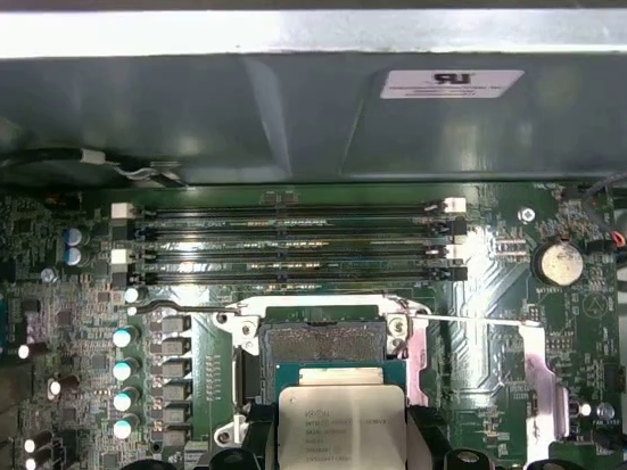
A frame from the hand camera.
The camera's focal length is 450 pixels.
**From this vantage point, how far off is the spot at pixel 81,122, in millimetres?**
Roughly 137 mm.

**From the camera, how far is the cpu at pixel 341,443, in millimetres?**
The cpu at pixel 341,443 sits about 149 mm away.

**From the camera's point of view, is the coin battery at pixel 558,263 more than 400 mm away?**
No.

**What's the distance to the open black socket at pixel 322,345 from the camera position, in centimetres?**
Maybe 20.9 cm.

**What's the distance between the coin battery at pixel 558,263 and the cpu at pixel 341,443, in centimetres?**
Somewhere around 13.4 cm.

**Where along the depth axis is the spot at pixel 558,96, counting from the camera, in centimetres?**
Its depth is about 11.3 cm.

